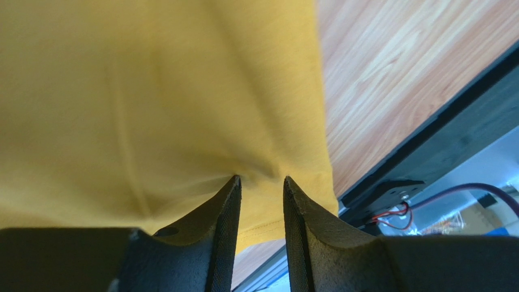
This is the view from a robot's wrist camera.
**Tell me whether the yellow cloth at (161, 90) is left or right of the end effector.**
Left

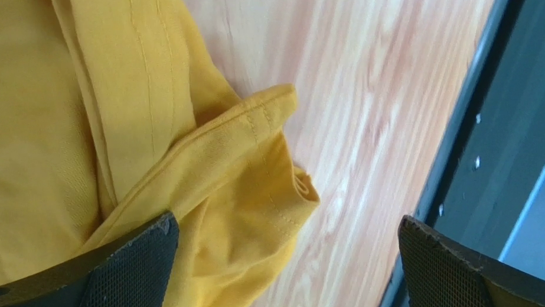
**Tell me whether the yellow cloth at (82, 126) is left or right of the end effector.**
Left

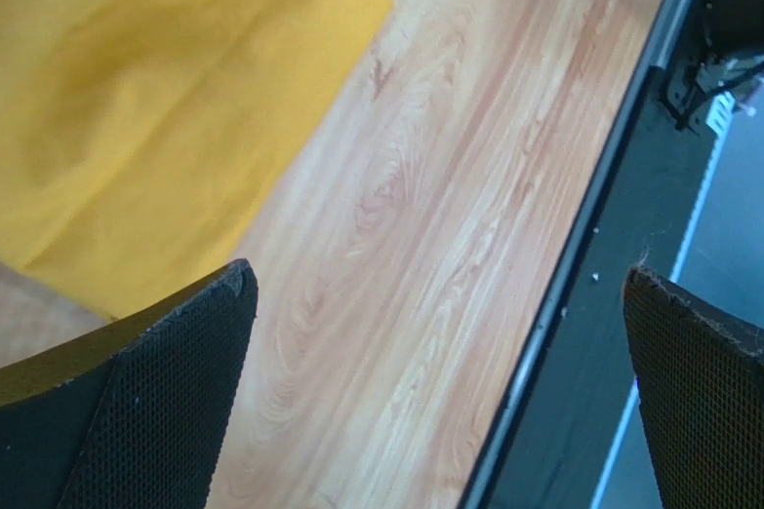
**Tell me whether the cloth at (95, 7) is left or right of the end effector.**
Left

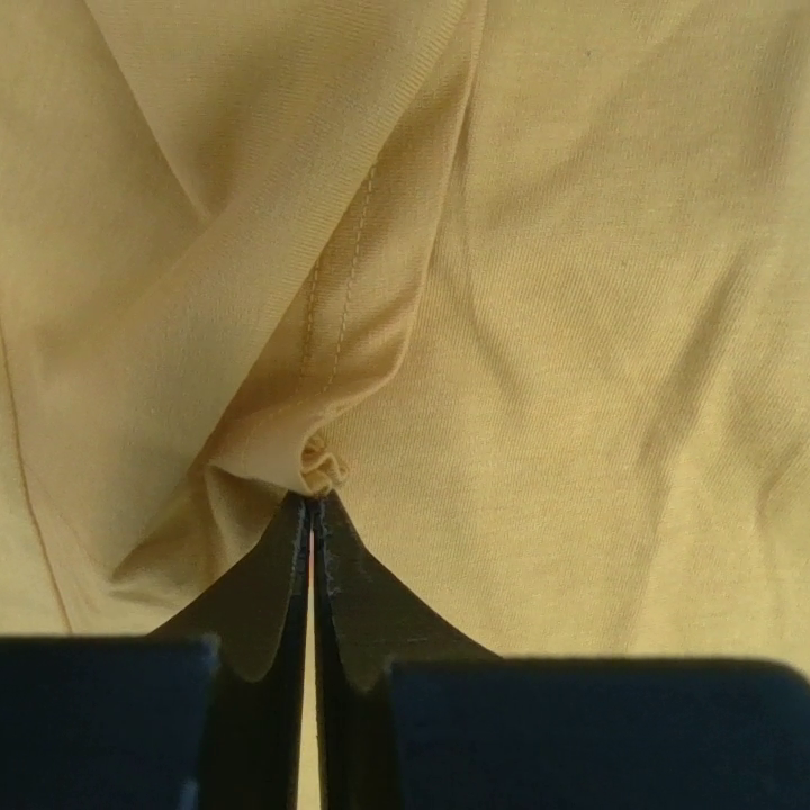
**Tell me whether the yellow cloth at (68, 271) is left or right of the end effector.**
Left

